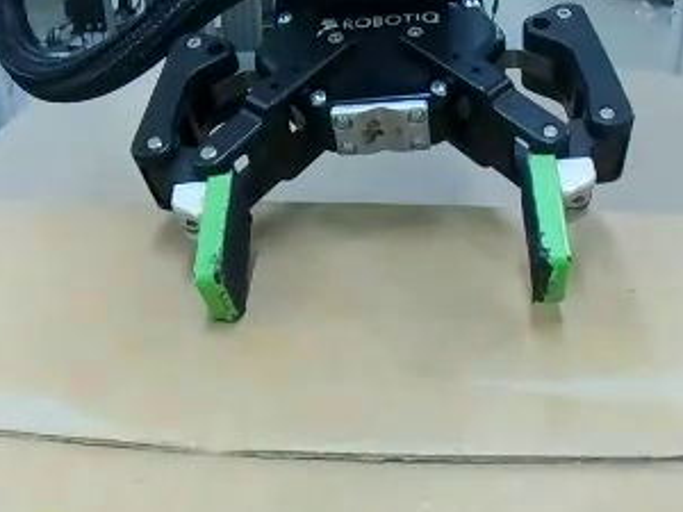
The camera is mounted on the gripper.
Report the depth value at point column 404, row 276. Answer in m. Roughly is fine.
Its depth is about 0.25 m.
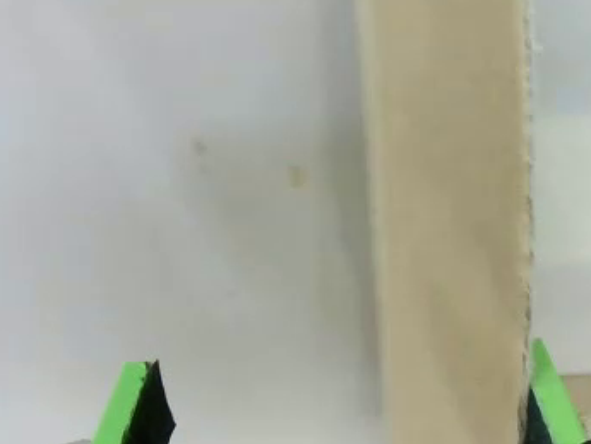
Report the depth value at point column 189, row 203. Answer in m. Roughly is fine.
Its depth is about 0.36 m.
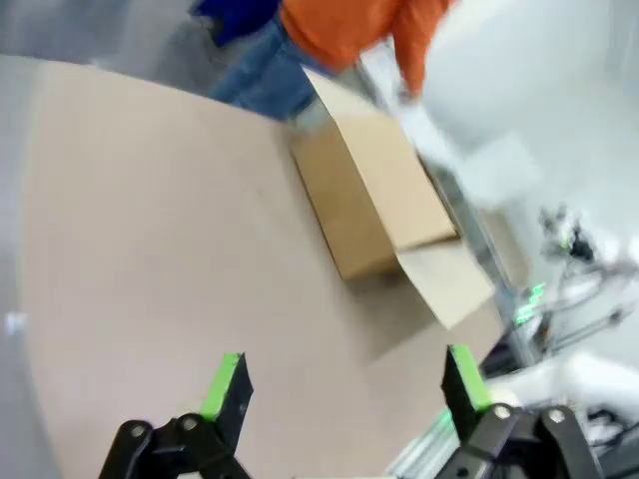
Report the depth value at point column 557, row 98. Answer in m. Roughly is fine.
Its depth is about 2.68 m.
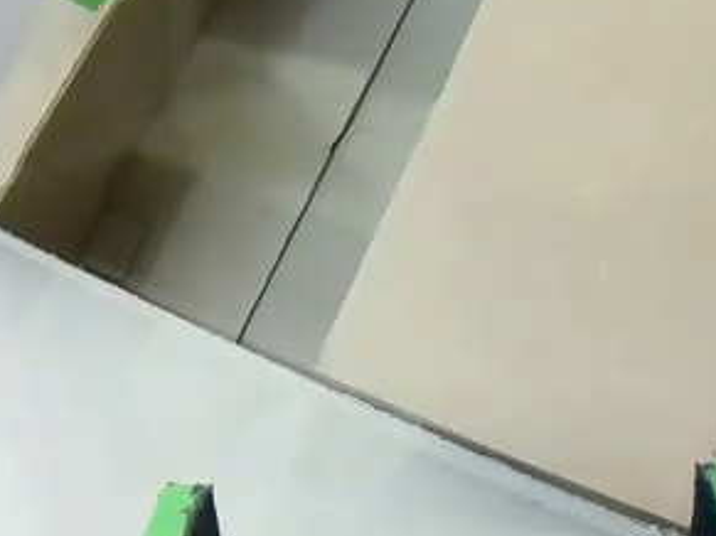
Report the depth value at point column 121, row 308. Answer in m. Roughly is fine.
Its depth is about 0.34 m.
